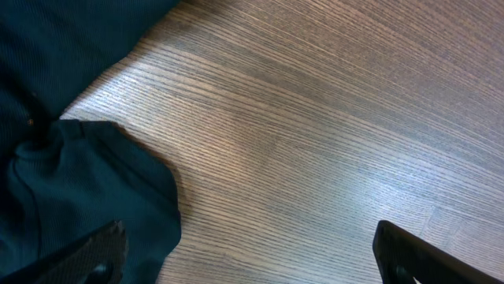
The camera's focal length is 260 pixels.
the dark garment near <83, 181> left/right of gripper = left
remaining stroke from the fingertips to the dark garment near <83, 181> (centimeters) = 4.2
